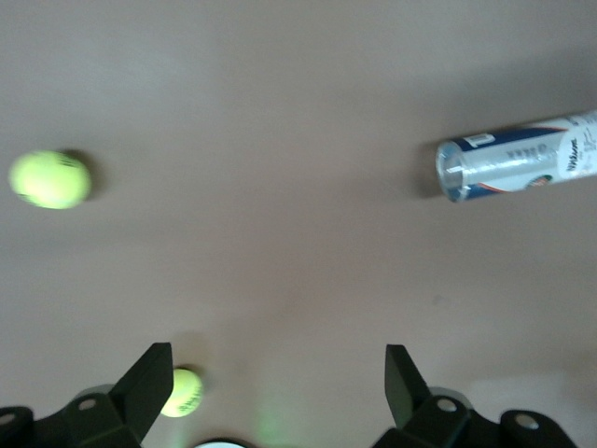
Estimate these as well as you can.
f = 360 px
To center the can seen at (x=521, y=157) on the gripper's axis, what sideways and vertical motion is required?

26 cm to the right, 12 cm up

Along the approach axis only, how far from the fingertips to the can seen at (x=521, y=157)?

26 cm

